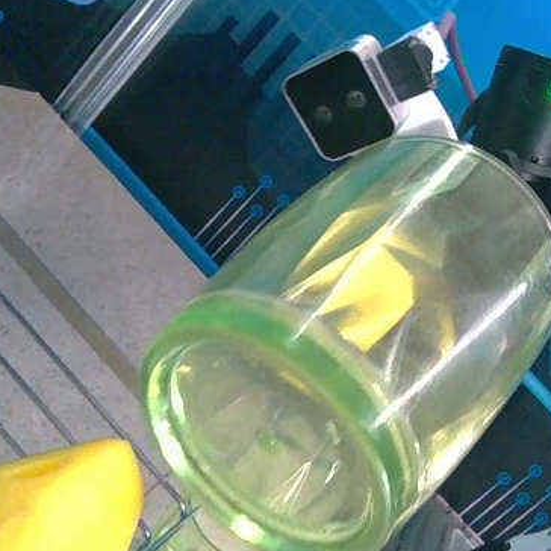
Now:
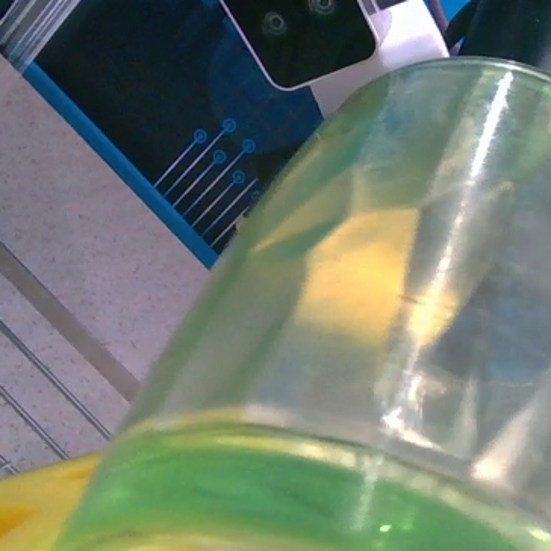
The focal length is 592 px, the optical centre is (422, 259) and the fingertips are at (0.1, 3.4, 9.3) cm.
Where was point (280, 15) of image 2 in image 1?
[328, 108]
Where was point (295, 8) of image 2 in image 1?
[338, 103]
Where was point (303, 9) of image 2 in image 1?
[343, 103]
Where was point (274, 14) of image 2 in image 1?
[324, 107]
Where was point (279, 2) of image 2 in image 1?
[326, 98]
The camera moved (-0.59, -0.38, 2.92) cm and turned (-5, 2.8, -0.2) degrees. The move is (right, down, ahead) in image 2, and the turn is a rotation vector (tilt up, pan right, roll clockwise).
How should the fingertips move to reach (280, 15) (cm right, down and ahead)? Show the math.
In image 1: (328, 108)
Lens distortion: too large to triangulate
Depth ≈ 18.1 cm
Right of the camera = (x - centre x) * depth / focal length = (280 - 422) * 18.1 / 592 = -4.3 cm
Down from the camera = (y - centre y) * depth / focal length = (15 - 259) * 18.1 / 592 = -7.5 cm
Offset = (right, down, depth) - fingertips = (-4.3, -7.5, 18.1) - (0.1, 3.4, 9.3) = (-4.4, -10.9, 8.8) cm
Between the fingers? no
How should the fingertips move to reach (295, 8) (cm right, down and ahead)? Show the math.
In image 1: (338, 103)
Lens distortion: too large to triangulate
Depth ≈ 17.9 cm
Right of the camera = (x - centre x) * depth / focal length = (295 - 422) * 17.9 / 592 = -3.8 cm
Down from the camera = (y - centre y) * depth / focal length = (8 - 259) * 17.9 / 592 = -7.6 cm
Offset = (right, down, depth) - fingertips = (-3.8, -7.6, 17.9) - (0.1, 3.4, 9.3) = (-3.9, -11.0, 8.6) cm
Between the fingers? no
